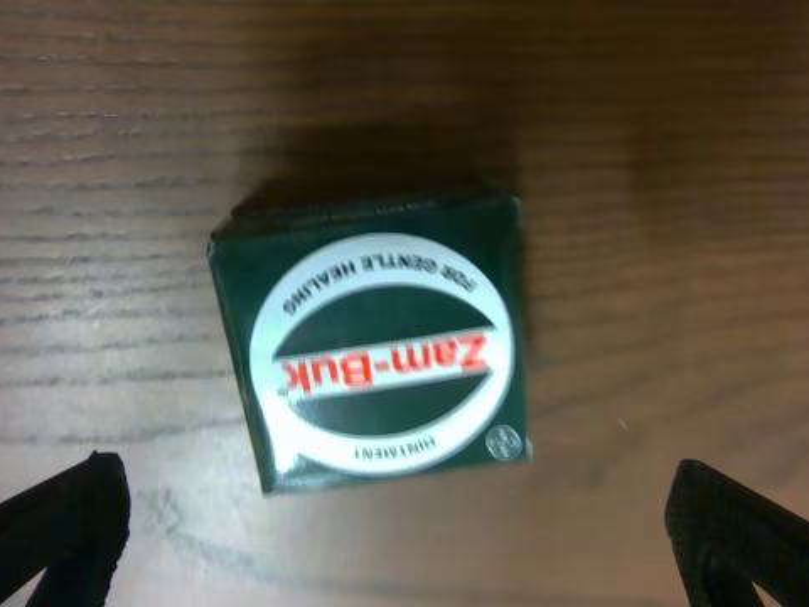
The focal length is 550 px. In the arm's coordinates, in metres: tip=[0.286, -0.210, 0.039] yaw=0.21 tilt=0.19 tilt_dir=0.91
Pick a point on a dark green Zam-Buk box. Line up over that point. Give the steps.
Dark green Zam-Buk box: at (369, 285)
Where the gripper would land: (378, 424)
Gap right in the image ≈ -0.002 m
Gap up in the image ≈ 0.031 m
Image right, in the arm's axes = (cos(yaw), sin(yaw)) = (cos(0.21), sin(0.21)) = (0.978, 0.208)
Image up, in the arm's axes = (-sin(yaw), cos(yaw)) = (-0.208, 0.978)
Move = gap right · image right + gap up · image up = -0.002 · (0.978, 0.208) + 0.031 · (-0.208, 0.978) = (-0.008, 0.030) m
Target = tip + move = (0.286, -0.210) + (-0.008, 0.030) = (0.278, -0.180) m
Length of the move = √((-0.008)² + 0.030²) = 0.031 m
Lined up to begin with (within 0.02 m)? 0.031 ≥ 0.02, so no
